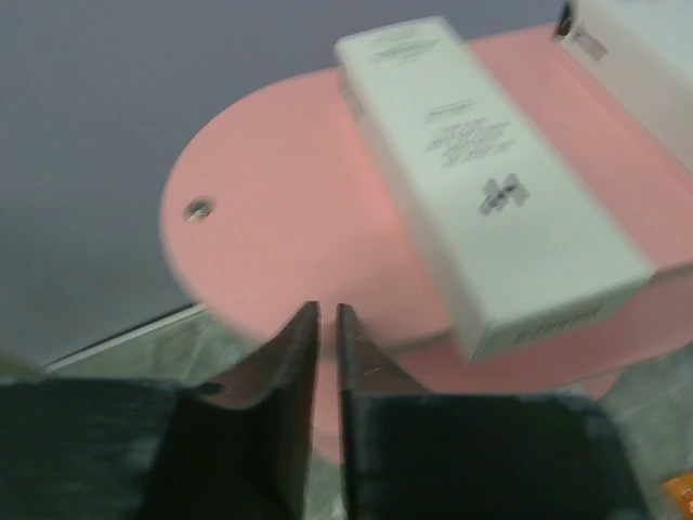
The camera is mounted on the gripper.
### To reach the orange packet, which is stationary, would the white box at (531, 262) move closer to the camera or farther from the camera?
Closer.

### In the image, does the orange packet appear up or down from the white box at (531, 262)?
Down.

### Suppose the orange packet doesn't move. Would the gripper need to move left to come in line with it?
No.

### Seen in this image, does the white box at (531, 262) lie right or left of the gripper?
Right.

